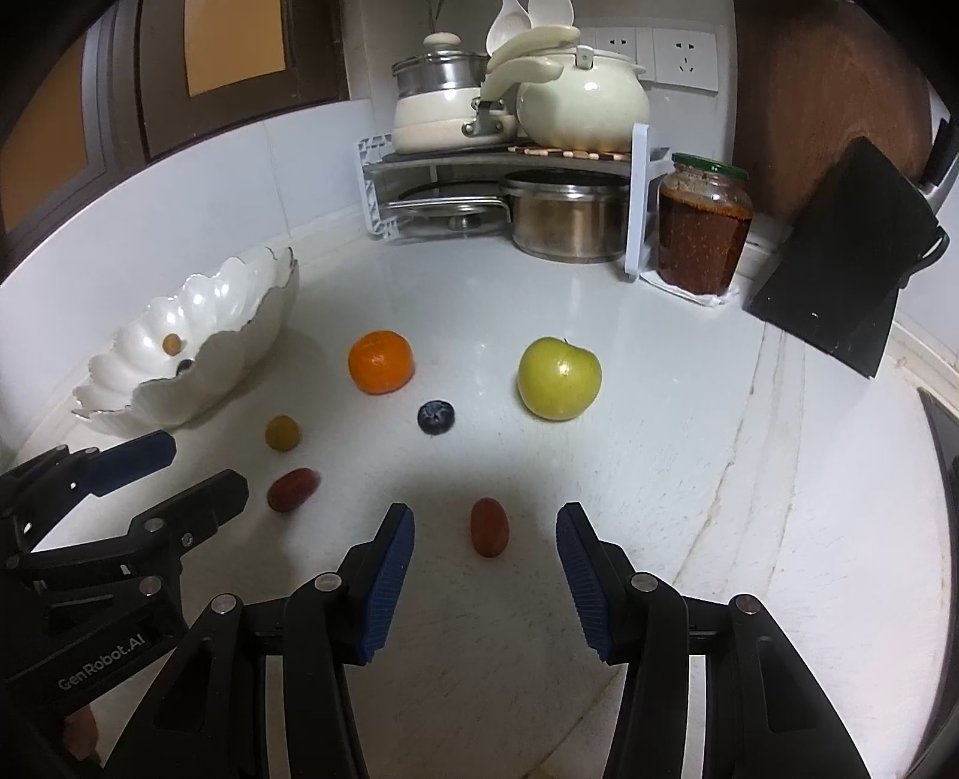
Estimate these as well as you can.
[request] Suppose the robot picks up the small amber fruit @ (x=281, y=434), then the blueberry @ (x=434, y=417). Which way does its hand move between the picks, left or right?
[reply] right
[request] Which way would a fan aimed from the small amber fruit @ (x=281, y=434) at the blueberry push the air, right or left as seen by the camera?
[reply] right
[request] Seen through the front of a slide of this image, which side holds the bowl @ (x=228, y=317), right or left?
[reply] left
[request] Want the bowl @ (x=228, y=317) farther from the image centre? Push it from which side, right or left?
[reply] right
